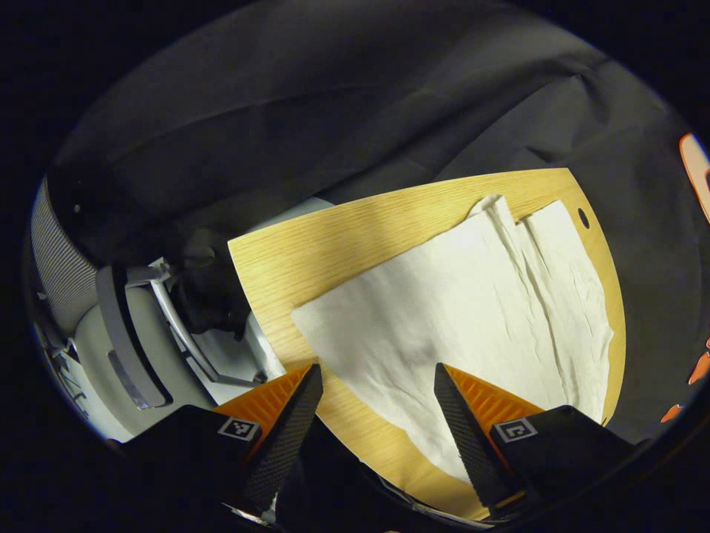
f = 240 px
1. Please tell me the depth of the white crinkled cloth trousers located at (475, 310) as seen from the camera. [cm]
~20.7 centimetres
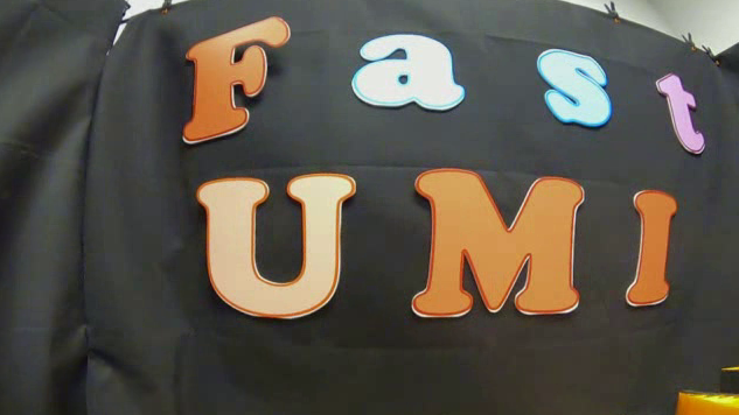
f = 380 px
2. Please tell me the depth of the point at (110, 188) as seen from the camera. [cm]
~54.6 centimetres
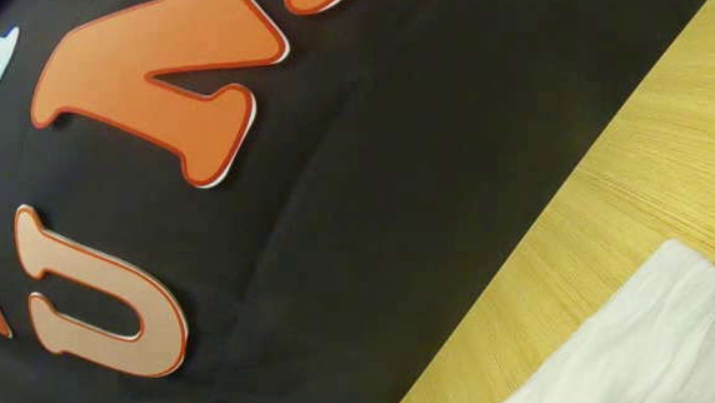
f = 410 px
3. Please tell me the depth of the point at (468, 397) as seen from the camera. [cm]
~43.6 centimetres
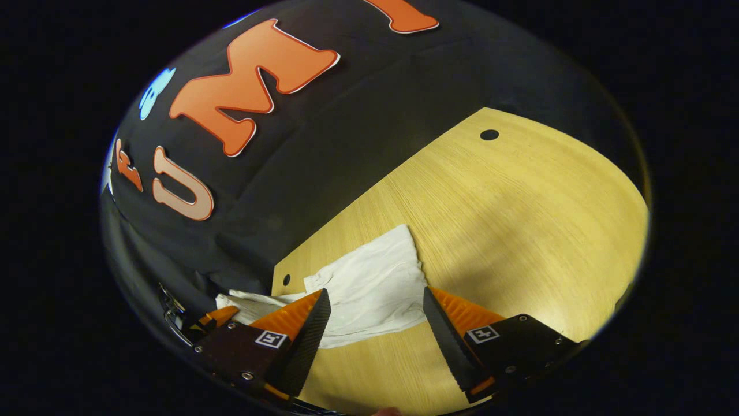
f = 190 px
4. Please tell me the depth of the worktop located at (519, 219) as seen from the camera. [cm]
~23.8 centimetres
